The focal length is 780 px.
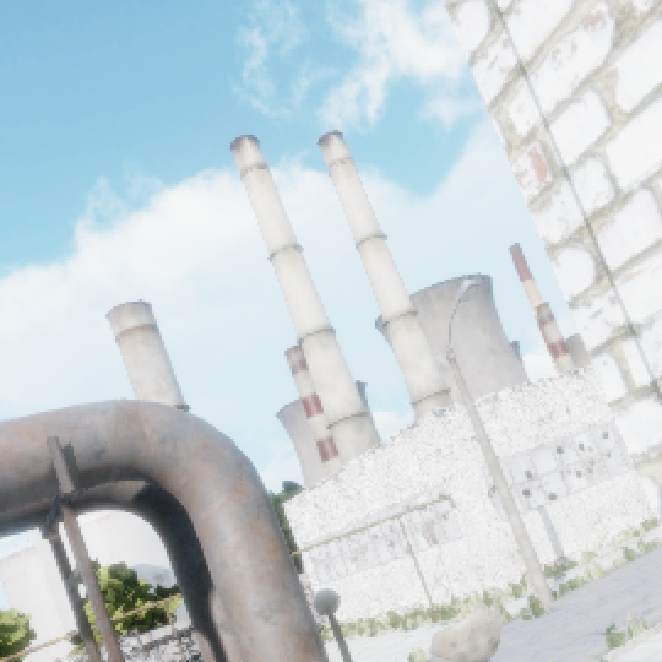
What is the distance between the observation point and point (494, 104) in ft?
12.6

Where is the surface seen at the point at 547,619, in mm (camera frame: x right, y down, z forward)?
(6226, 8251, 20889)

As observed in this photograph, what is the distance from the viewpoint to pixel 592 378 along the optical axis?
116 ft

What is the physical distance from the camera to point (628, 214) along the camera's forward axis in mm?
3240

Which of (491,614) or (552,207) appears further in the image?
(552,207)

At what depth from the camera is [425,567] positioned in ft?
111

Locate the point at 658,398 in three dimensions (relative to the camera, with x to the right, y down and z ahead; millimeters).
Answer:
(1415, 296, 3224)

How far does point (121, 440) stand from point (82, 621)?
168 centimetres

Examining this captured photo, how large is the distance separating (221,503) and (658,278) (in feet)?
11.6

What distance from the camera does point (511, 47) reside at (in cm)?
370

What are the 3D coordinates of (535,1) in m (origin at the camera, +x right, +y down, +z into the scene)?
(0.90, -1.38, 3.53)

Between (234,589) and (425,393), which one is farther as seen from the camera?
(425,393)

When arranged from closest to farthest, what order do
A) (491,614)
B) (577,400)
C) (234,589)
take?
(491,614), (234,589), (577,400)

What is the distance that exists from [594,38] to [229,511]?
12.5 feet

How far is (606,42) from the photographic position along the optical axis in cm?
323

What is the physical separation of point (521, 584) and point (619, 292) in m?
27.9

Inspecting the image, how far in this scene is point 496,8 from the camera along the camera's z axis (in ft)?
12.3

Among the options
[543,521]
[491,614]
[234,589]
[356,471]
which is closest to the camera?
[491,614]

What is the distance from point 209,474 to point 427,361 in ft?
166

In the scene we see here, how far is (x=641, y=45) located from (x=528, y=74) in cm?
62

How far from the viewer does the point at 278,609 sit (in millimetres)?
5368

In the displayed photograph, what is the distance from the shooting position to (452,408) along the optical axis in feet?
104

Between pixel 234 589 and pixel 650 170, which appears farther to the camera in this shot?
pixel 234 589
